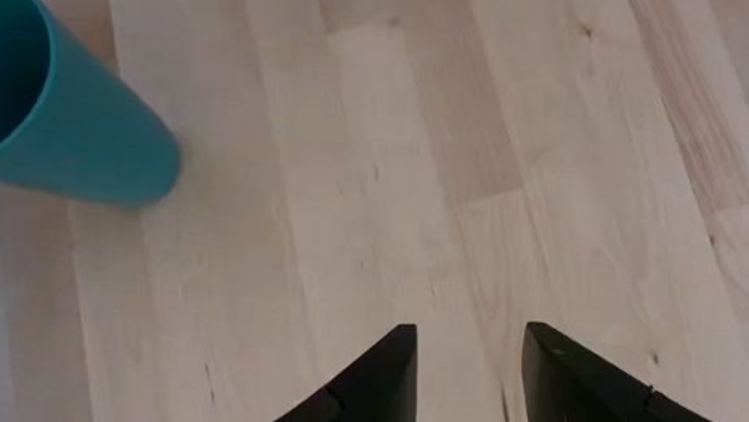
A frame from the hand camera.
I need to move sideways to line up with the teal-green cup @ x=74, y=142, and the move is 0.166 m left.
The approach-axis offset between the TCP and the teal-green cup is 0.133 m.
